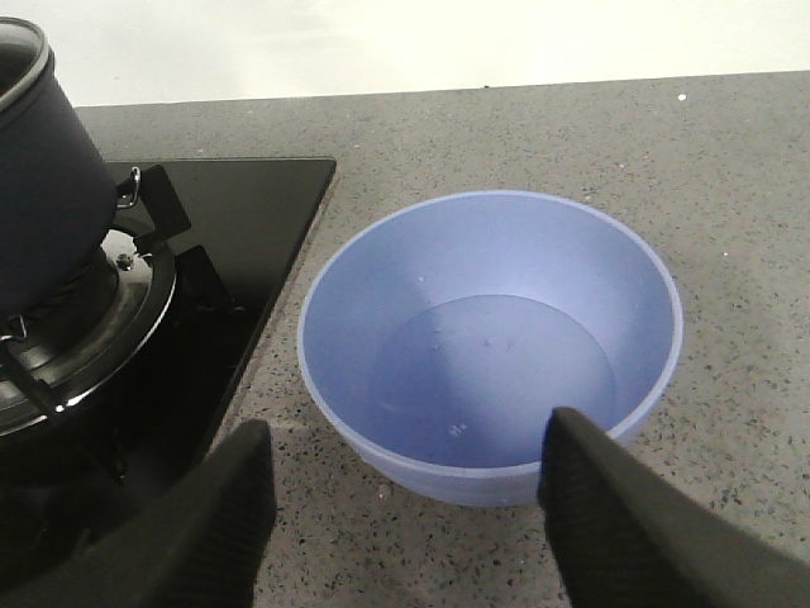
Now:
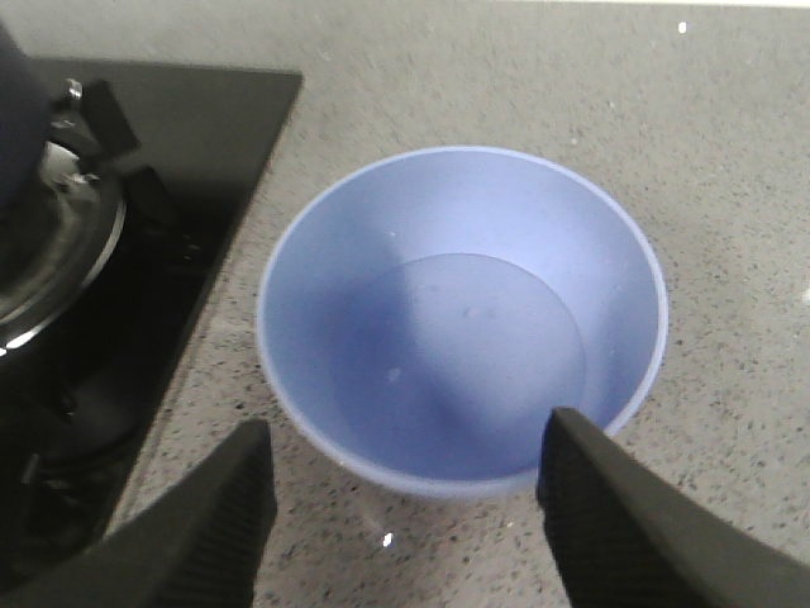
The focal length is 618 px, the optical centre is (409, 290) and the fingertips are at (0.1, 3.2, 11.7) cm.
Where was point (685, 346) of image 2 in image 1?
[714, 370]
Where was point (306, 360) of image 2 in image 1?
[345, 390]
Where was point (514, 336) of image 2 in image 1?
[543, 366]
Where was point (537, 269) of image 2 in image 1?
[559, 303]
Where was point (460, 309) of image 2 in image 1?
[489, 345]
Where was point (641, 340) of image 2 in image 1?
[661, 351]
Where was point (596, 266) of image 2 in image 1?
[615, 291]
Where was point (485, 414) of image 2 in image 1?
[517, 440]
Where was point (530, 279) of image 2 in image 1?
[555, 313]
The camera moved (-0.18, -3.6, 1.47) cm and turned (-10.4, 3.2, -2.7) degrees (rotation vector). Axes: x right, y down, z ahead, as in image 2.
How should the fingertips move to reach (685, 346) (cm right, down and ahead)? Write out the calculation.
Same point in image 1: (714, 370)
Lens distortion: small
Corrected for the turn = (714, 370) rotated by (10.4, -3.2, 2.7) degrees = (668, 270)
Disparity in y = 270 - 346 = -76 px
Pixels from centre = 270 - 290 = -20 px
Depth = (focal length * move down - pixels from centre * move ahead) / disparity = (618 * (-3.6) - (-20) * 1.47) / (-76) = (-2224.8 - (-29.4)) / (-76) = -2195.4 / (-76) = 28.9 cm
Right of the camera ≈ 12.7 cm
Down from the camera ≈ 2.6 cm
Offset = (right, down, depth) - fingertips = (12.7, 2.6, 28.9) - (0.1, 3.2, 11.7) = (12.6, -0.6, 17.2) cm
Would closing now pinch that exact spot? no
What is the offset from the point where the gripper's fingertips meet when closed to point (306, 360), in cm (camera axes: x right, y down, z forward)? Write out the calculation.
Same point in image 1: (345, 390)
Lens distortion: small
Corrected for the turn = (345, 390) rotated by (10.4, -3.2, 2.7) degrees = (309, 273)
Disparity in y = 273 - 360 = -87 px
Pixels from centre = 273 - 290 = -17 px
Depth = (focal length * move down - pixels from centre * move ahead) / disparity = (618 * (-3.6) - (-17) * 1.47) / (-87) = (-2224.8 - (-24.99)) / (-87) = -2199.81 / (-87) = 25.3 cm
Right of the camera = (x - centre x) * depth / focal length = (306 - 409) * 25.3 / 618 = -4.2 cm
Down from the camera = (y - centre y) * depth / focal length = (360 - 290) * 25.3 / 618 = 2.9 cm
Offset = (right, down, depth) - fingertips = (-4.2, 2.9, 25.3) - (0.1, 3.2, 11.7) = (-4.3, -0.3, 13.6) cm
Would closing now pinch that exact spot? no
